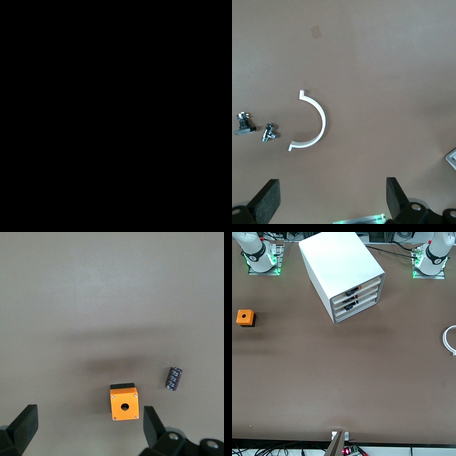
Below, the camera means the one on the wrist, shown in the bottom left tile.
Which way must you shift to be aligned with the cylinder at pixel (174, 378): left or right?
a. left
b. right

b

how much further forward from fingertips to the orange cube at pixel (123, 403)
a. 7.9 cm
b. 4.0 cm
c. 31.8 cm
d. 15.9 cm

c

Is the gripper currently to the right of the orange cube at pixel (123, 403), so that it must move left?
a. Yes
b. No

b

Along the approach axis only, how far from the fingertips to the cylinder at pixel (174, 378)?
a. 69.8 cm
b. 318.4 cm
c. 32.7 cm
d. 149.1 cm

c

